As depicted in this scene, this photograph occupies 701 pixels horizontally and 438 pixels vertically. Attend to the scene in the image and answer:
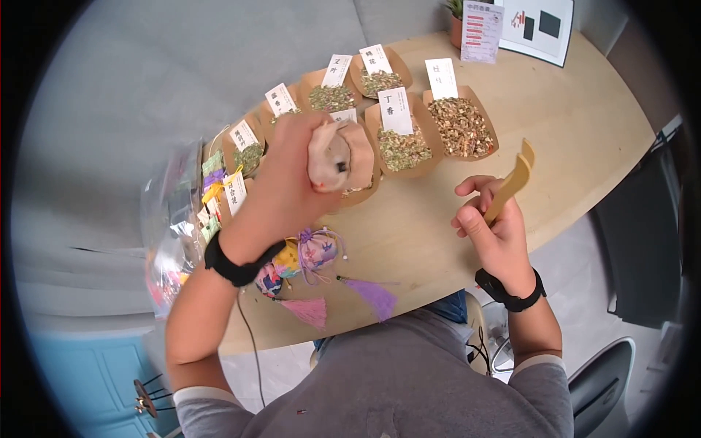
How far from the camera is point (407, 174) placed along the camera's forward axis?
0.379 meters

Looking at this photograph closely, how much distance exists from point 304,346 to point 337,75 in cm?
123.1

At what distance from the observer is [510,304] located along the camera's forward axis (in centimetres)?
22.9

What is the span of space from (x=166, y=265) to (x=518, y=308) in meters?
0.706

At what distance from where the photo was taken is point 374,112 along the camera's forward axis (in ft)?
1.312

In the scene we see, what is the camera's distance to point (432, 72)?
34.9 centimetres

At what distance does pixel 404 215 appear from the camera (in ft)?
1.232

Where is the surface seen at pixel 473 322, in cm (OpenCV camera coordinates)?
(31.7, 26.0, 50.2)

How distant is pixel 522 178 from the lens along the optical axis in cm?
12.7

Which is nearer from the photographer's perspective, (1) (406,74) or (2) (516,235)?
(2) (516,235)

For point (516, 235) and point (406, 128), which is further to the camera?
point (406, 128)

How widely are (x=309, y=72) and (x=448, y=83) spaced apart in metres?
0.331

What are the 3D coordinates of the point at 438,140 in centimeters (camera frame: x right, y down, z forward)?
(14.8, -15.3, 36.1)

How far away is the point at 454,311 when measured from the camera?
46.0 cm

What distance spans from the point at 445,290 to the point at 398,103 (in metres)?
0.355

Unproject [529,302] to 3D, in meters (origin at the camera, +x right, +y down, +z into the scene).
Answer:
(0.225, 0.098, 0.210)

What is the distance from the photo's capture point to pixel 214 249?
0.606 feet

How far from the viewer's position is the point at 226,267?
186mm

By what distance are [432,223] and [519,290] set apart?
0.608 feet

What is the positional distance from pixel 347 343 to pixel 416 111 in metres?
0.448
